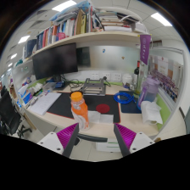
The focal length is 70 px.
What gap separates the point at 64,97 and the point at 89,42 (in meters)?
0.58

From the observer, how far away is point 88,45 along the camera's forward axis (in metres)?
0.61

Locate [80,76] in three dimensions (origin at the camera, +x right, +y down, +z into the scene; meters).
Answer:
(-0.170, -0.208, 0.796)

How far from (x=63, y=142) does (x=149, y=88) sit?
0.41 meters

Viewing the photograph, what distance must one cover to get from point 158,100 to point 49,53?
96.3cm

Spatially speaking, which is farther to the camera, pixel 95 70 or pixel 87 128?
pixel 95 70

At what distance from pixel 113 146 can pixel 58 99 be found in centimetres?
80.3

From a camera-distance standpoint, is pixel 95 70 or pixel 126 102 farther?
pixel 95 70

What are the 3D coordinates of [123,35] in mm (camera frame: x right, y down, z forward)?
(178, -379, 327)

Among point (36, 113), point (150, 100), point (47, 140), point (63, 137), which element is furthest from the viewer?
point (36, 113)

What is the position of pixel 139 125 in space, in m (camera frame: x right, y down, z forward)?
(0.254, 0.176, 0.345)

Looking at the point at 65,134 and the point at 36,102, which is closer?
the point at 65,134

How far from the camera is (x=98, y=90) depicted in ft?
2.17

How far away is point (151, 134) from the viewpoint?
274 mm

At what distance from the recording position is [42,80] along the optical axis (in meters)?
0.76

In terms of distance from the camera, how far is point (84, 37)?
1.389 ft

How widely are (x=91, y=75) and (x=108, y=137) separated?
2.023 feet

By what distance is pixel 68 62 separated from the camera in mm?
658

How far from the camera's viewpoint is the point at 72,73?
795mm

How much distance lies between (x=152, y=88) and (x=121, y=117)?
0.25 m

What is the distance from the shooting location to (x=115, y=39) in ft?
1.64

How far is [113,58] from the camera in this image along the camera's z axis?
0.65 m

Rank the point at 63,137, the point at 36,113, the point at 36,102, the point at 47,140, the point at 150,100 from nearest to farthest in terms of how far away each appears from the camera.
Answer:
the point at 47,140 → the point at 63,137 → the point at 150,100 → the point at 36,113 → the point at 36,102
